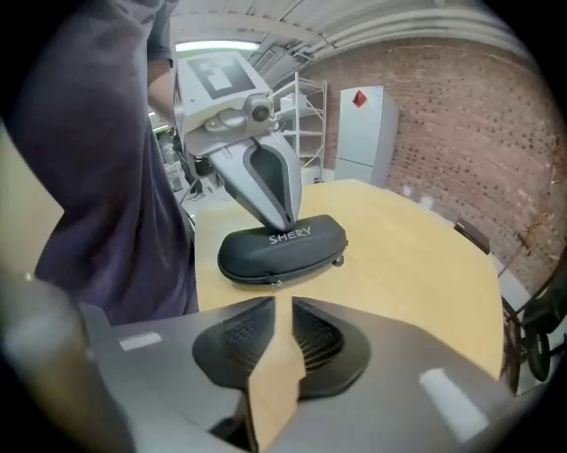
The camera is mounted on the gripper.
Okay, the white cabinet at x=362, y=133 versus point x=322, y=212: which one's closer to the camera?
From the camera's viewpoint, the closer of the white cabinet at x=362, y=133 and point x=322, y=212 is point x=322, y=212.
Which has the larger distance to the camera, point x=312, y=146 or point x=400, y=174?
Ranking point x=312, y=146 and point x=400, y=174 by depth, the farther comes out as point x=312, y=146.
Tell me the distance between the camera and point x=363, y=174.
The image puts point x=363, y=174 at a depth of 50.7 inches.
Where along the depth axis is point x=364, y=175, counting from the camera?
The depth of point x=364, y=175 is 50.5 inches.
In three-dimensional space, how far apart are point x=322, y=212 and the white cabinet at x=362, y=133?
Going straight from point x=322, y=212 to the white cabinet at x=362, y=133 covers 56.9 inches.
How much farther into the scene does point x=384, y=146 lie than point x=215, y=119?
With point x=215, y=119 set to zero depth, point x=384, y=146 sits at 39.6 inches.
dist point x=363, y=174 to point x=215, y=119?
Measured in 3D, the distance from point x=363, y=174 to point x=215, y=119 is 63.0 inches.
